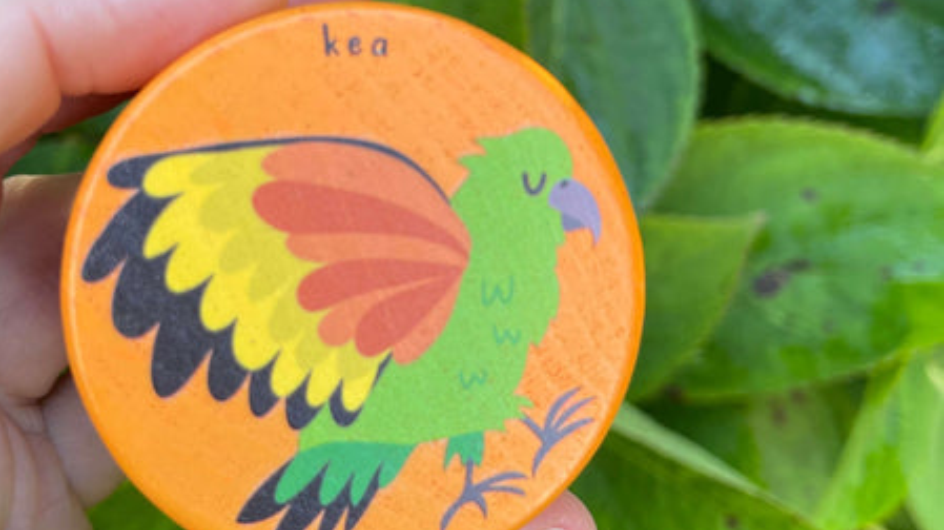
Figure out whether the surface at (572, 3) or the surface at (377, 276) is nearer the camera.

surface at (377, 276)

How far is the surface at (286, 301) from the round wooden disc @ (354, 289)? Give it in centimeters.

0.8

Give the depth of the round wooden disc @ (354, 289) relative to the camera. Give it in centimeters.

18.4

